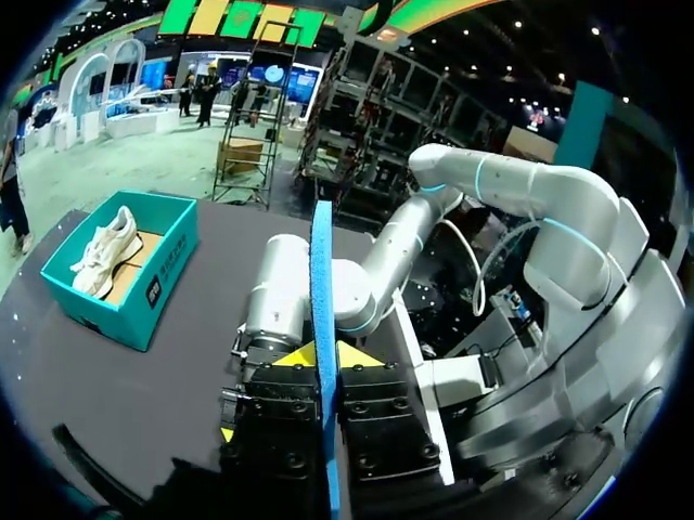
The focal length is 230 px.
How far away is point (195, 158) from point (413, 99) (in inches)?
123.17

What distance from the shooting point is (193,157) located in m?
2.827

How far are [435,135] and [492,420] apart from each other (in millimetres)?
2297

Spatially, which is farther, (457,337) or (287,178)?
(287,178)

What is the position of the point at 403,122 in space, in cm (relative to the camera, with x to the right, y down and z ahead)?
(62.0, -131.2, 186.5)

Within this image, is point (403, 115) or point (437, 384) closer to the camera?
point (437, 384)

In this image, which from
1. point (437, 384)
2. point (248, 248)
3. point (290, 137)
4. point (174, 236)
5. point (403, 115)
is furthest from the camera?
point (290, 137)

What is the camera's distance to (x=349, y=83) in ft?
5.039

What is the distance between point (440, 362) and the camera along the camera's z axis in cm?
82.0

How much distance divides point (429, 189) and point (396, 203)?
83.17 inches

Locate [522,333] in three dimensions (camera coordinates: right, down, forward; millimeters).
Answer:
(869, 351, 793)

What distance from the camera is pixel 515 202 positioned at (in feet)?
0.903

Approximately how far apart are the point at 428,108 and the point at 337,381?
235.8cm

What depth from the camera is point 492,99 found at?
399.4 centimetres

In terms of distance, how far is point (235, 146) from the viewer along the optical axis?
232.7 cm

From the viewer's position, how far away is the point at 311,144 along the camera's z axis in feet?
6.608

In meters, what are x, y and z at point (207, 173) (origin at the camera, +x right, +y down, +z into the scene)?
(-1.767, -1.149, 2.567)

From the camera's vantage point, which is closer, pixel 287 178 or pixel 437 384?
pixel 437 384

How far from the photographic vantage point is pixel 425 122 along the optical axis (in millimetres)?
1797

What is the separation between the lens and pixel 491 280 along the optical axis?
1798mm

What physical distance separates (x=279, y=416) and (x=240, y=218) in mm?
787

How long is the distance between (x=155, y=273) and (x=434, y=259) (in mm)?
2798

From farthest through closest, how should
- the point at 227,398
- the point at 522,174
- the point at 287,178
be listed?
the point at 287,178 → the point at 227,398 → the point at 522,174
